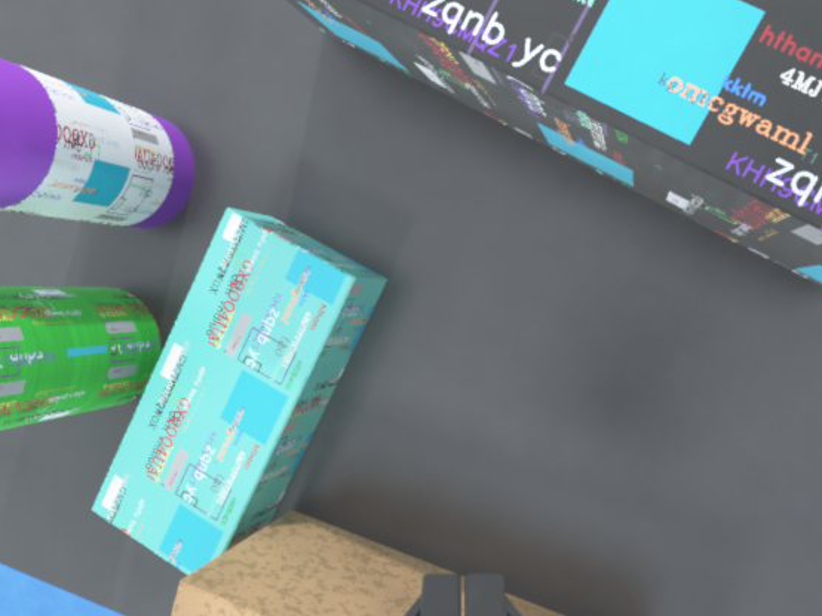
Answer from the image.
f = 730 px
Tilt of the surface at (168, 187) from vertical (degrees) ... 1°
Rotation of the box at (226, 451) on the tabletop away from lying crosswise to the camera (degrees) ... 63°
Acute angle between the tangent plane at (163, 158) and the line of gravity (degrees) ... 0°
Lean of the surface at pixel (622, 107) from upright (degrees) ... 90°
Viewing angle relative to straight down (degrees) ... 17°
